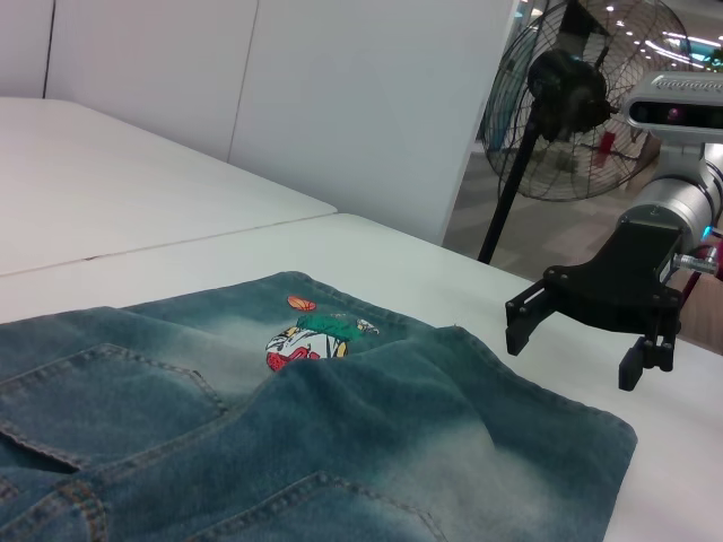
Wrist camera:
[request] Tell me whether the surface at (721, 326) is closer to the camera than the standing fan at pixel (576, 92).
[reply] no
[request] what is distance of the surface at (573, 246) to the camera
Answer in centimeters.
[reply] 383.7 centimeters
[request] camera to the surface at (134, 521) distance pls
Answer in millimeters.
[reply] 314 millimeters
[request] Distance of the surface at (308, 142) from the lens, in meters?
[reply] 1.076 meters
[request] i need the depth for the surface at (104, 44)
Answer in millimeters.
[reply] 1192 millimeters
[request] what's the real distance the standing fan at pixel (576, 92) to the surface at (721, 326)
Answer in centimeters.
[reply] 184.3 centimeters
